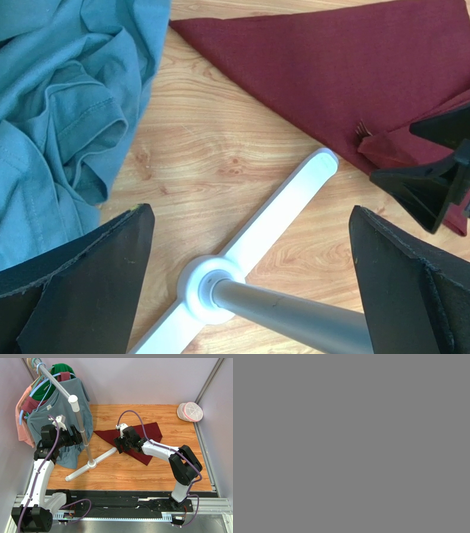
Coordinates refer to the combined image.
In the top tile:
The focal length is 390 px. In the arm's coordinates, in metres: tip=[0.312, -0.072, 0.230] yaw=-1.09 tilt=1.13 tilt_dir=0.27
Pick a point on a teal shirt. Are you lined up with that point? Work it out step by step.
Teal shirt: pixel (0, 82)
Spot straight below the gripper: (150, 234)
Gap right in the image ≈ -0.124 m
Gap up in the image ≈ 0.106 m
Image right, in the arm's axes = (cos(yaw), sin(yaw)) = (cos(-1.09), sin(-1.09)) = (0.462, -0.887)
Image up, in the arm's axes = (-sin(yaw), cos(yaw)) = (0.887, 0.462)
Move = gap right · image right + gap up · image up = -0.124 · (0.462, -0.887) + 0.106 · (0.887, 0.462) = (0.037, 0.159) m
Target = tip + move = (0.312, -0.072) + (0.037, 0.159) = (0.349, 0.087) m
Length of the move = √(0.037² + 0.159²) = 0.163 m
Lined up (within 0.02 m)? 0.163 ≥ 0.02, so no
